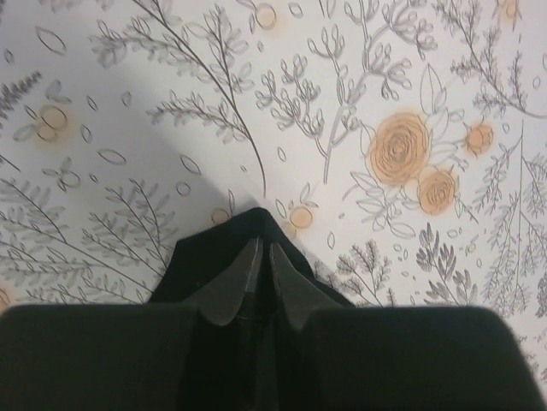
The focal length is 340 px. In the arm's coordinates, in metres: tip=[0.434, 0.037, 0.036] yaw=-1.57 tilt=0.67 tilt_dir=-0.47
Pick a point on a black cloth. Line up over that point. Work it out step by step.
Black cloth: pixel (244, 224)
Spot straight below the gripper: (252, 235)
Gap right in the picture: about -0.004 m
Gap up in the picture: about 0.005 m
Picture right, in the arm's axes = (cos(yaw), sin(yaw)) = (cos(-1.57), sin(-1.57)) = (0.001, -1.000)
Picture up, in the arm's axes = (-sin(yaw), cos(yaw)) = (1.000, 0.001)
Move = gap right * picture right + gap up * picture up = -0.004 * (0.001, -1.000) + 0.005 * (1.000, 0.001) = (0.005, 0.004) m
Goal = tip + move = (0.434, 0.037) + (0.005, 0.004) = (0.439, 0.041) m
Length of the move = sqrt(0.005^2 + 0.004^2) = 0.006 m
Lined up before the move (within 0.02 m)? 0.006 < 0.02, so yes
